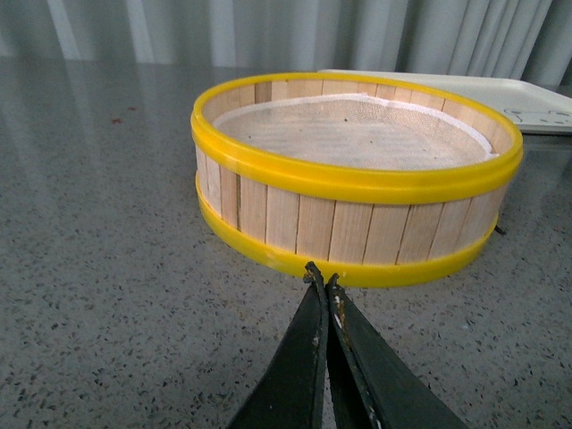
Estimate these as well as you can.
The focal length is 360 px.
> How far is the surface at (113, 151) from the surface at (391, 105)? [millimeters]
That's roughly 262 millimeters.
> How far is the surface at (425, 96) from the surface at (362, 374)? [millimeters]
That's roughly 306 millimeters.
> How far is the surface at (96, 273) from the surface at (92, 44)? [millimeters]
That's roughly 657 millimeters.
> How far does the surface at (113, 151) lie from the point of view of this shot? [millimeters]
I'd say 324 millimeters.
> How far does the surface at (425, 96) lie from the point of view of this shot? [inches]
Depth: 12.4 inches.
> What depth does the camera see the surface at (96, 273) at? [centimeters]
Close to 18.9 centimeters.
